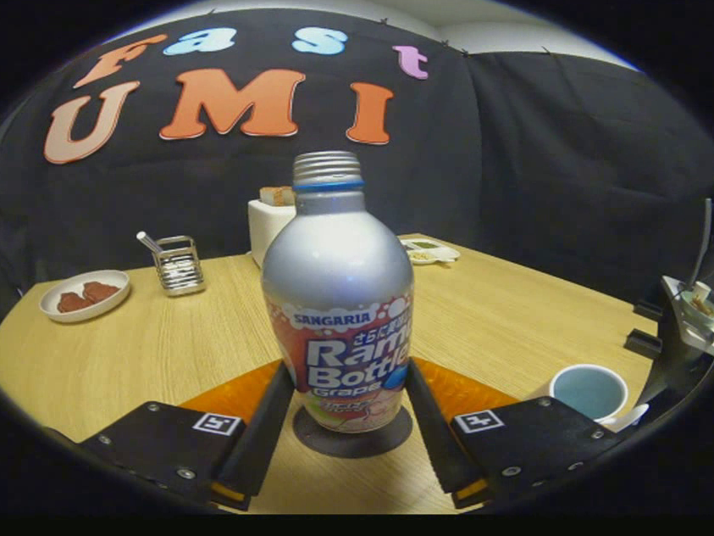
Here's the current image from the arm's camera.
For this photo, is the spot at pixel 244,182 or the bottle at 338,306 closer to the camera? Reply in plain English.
Of the spot at pixel 244,182 and the bottle at 338,306, the lower depth value goes to the bottle at 338,306.

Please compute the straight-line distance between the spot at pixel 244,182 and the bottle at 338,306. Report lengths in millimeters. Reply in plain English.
Between the spot at pixel 244,182 and the bottle at 338,306, the distance is 513mm.

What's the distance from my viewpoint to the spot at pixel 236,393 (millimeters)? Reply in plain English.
The depth of the spot at pixel 236,393 is 95mm.

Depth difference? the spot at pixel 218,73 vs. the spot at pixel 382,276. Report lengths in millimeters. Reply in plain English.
Subtracting the depth of the spot at pixel 382,276 from that of the spot at pixel 218,73 gives 268mm.

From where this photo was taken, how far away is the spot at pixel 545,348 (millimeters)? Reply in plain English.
From where the picture was taken, the spot at pixel 545,348 is about 260mm away.

